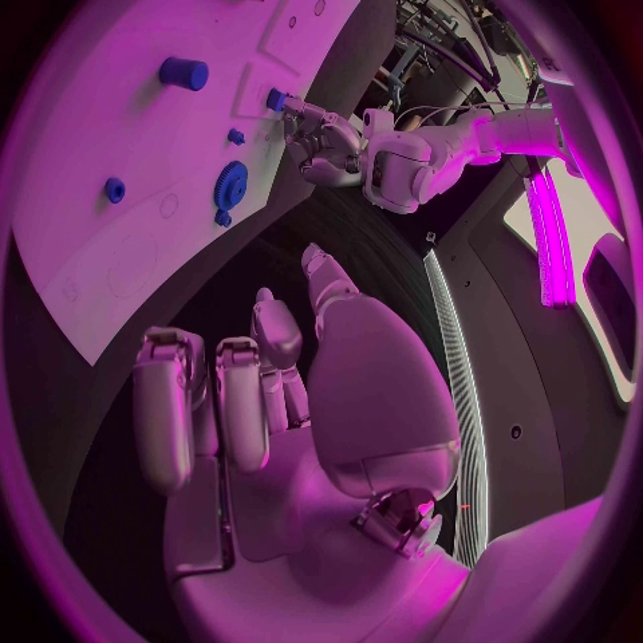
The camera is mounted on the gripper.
Guess how far the spot at (466,318) is from the lens.
That's 1.44 m.
Which has more distance from the camera: the spot at (221,157) or the spot at (438,315)?
the spot at (438,315)
Quick one: the spot at (446,231) or the spot at (251,215), which is farther out from the camera?
Farther: the spot at (446,231)
Relative to the camera, is the spot at (433,287) farther off than the spot at (291,134)?
Yes.
